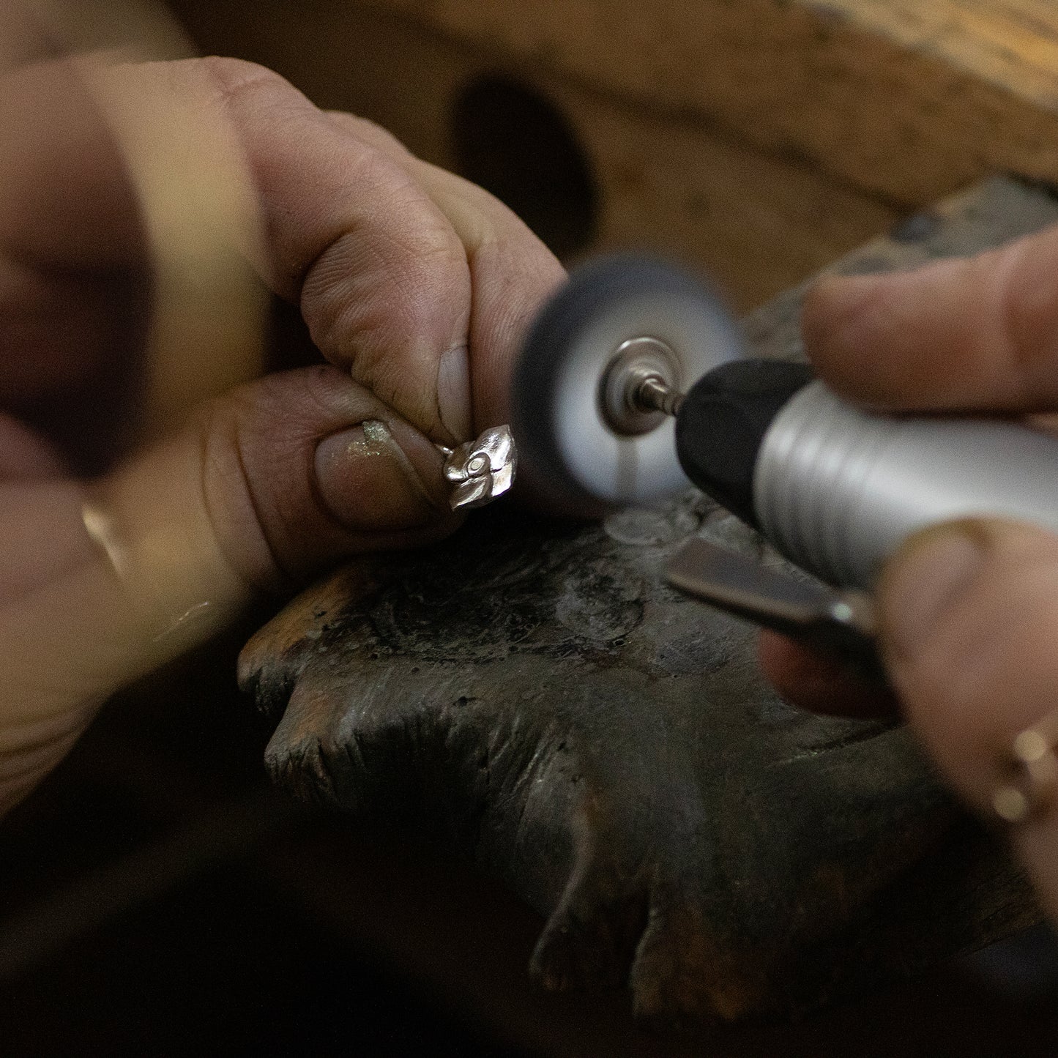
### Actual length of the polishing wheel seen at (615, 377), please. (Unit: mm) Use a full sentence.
Lengthwise, the polishing wheel seen at (615, 377) comes in at around 34 mm.

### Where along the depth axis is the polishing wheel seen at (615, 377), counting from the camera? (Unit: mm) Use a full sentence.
The image puts the polishing wheel seen at (615, 377) at a depth of 230 mm.

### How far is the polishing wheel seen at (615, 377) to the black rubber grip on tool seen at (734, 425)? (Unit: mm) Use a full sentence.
The distance from the polishing wheel seen at (615, 377) to the black rubber grip on tool seen at (734, 425) is 25 mm.

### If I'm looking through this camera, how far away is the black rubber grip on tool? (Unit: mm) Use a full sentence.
From where the picture was taken, the black rubber grip on tool is about 211 mm away.

